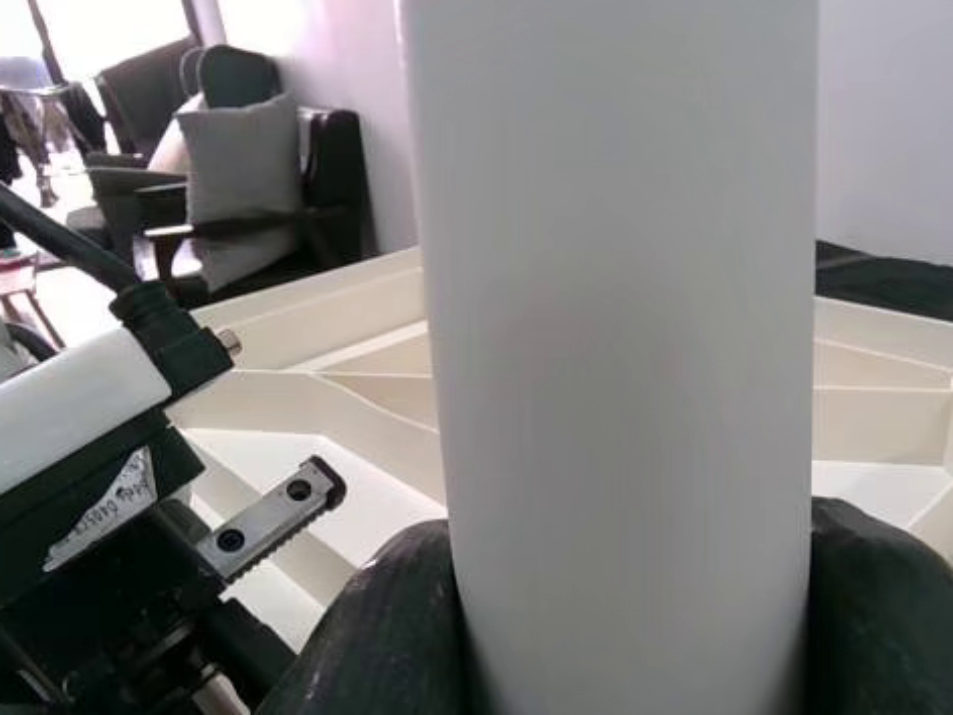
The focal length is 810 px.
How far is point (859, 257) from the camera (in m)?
0.62
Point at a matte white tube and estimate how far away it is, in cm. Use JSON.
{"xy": [614, 142], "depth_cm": 5.9}
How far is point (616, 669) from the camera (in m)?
0.07
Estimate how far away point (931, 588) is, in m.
0.07
